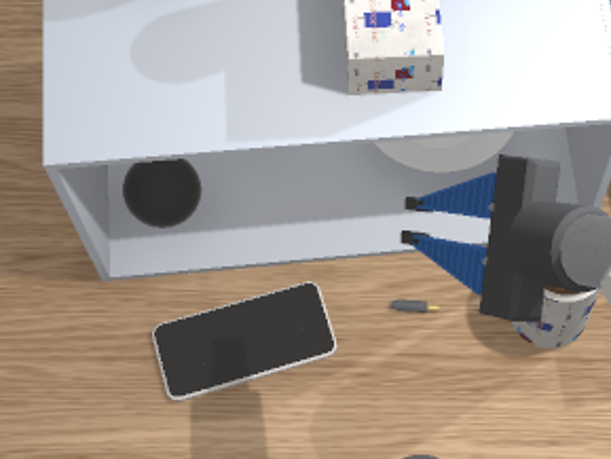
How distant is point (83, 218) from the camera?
1.104 metres

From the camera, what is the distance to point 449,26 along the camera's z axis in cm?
104.0

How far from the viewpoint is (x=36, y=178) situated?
125.8 cm

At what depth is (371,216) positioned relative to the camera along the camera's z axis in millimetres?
1218

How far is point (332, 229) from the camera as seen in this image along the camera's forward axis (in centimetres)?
121.5

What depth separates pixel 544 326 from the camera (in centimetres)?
111.4
